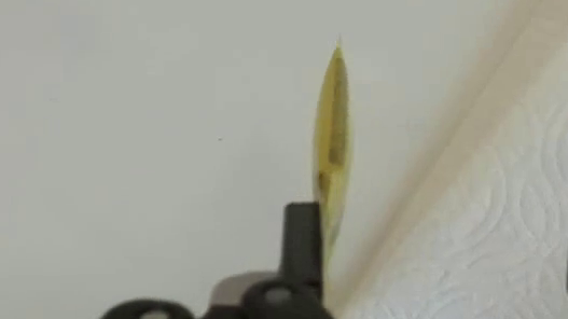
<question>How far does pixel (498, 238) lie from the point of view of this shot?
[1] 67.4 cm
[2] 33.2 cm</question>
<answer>2</answer>
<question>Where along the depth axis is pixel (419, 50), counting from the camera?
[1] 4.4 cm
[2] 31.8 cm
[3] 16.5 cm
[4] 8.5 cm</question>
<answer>2</answer>
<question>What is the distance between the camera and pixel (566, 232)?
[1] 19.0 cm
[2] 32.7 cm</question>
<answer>2</answer>
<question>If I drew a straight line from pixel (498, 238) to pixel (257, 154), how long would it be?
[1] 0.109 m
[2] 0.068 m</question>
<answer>1</answer>
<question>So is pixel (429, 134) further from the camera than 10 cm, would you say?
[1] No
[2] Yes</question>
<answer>2</answer>
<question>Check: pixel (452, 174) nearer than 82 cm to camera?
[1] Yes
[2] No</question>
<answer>1</answer>
